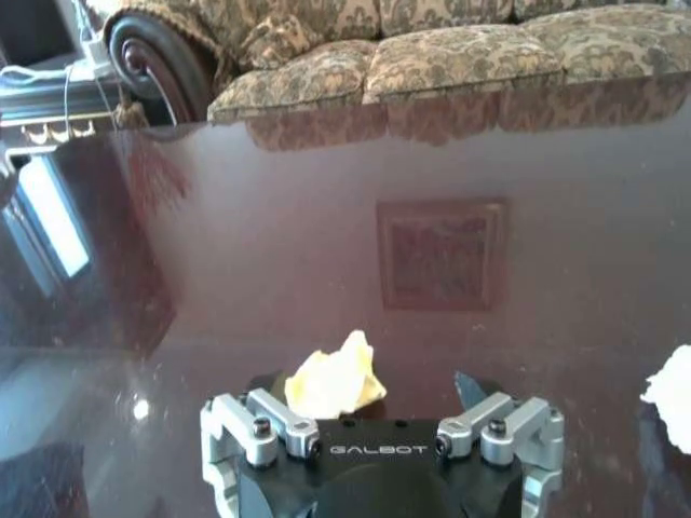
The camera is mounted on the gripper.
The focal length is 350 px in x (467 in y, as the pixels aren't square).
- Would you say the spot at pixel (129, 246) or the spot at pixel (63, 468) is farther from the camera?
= spot at pixel (129, 246)
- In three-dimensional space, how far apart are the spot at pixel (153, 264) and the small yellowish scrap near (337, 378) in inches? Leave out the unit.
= 10.9
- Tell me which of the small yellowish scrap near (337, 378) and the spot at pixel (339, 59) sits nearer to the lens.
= small yellowish scrap near (337, 378)
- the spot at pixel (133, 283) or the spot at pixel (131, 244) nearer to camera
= spot at pixel (133, 283)
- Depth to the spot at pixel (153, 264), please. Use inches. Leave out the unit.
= 15.6
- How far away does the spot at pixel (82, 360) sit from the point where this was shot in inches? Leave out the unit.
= 12.0
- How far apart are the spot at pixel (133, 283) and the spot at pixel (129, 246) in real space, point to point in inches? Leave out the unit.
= 3.0
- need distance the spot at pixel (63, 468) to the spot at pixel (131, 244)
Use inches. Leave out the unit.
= 9.7
